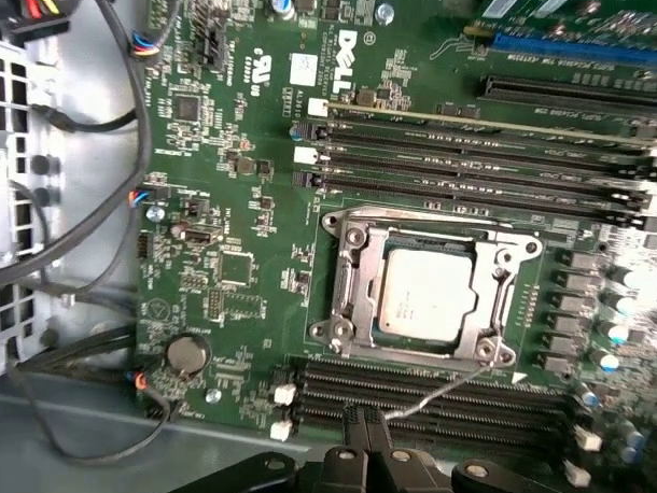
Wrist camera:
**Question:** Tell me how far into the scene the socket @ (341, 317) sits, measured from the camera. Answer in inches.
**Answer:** Its depth is about 8 in.

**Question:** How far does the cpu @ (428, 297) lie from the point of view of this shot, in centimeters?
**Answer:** It's roughly 21 cm from the lens.

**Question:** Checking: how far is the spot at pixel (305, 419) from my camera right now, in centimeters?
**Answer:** Approximately 23 cm.

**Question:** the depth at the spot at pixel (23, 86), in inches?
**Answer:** It's 8 in away.

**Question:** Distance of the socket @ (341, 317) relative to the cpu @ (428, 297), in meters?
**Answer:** Close to 0.04 m.

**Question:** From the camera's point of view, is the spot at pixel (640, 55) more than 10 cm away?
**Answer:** Yep.

